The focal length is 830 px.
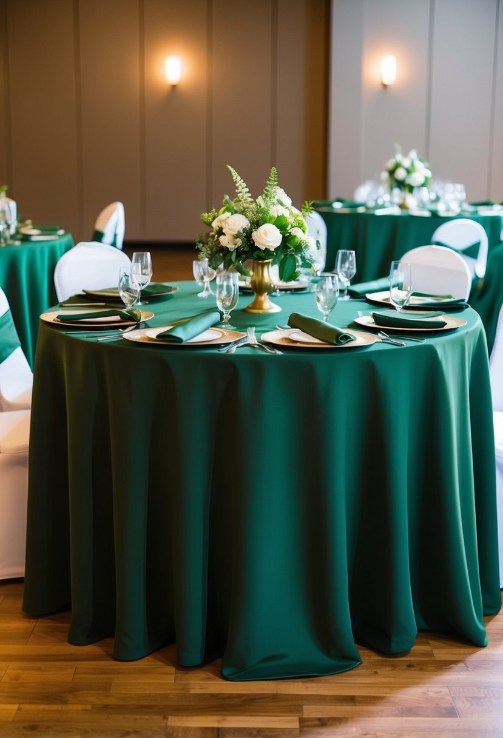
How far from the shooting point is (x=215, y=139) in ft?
36.5

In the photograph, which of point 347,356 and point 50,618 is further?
point 50,618

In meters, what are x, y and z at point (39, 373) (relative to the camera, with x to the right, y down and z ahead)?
(-0.64, 0.01, 2.49)

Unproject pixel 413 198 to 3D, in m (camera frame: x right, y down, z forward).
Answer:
(1.31, -1.38, 6.69)

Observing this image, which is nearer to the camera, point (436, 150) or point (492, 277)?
point (492, 277)

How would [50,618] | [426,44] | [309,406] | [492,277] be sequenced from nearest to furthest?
[309,406] < [50,618] < [492,277] < [426,44]

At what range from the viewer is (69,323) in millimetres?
2490

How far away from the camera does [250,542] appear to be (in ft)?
7.04

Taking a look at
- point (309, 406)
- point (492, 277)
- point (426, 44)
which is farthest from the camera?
point (426, 44)

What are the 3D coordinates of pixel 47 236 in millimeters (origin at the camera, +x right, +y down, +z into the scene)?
(-1264, -816, 5109)

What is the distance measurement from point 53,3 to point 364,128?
4330mm

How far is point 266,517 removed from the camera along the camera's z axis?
2146 mm

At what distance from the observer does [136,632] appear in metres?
2.31

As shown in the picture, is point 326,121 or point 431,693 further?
point 326,121

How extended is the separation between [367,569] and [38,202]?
10.0m

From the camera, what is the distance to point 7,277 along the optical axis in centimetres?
466

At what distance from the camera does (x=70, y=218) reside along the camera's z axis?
448 inches

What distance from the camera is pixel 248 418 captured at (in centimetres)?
210

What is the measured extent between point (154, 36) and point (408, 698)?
10.2 m

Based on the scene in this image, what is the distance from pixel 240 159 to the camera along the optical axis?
11195 mm

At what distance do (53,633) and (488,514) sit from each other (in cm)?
138

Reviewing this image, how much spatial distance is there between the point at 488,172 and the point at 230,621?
9.76 meters

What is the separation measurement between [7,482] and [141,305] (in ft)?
2.45
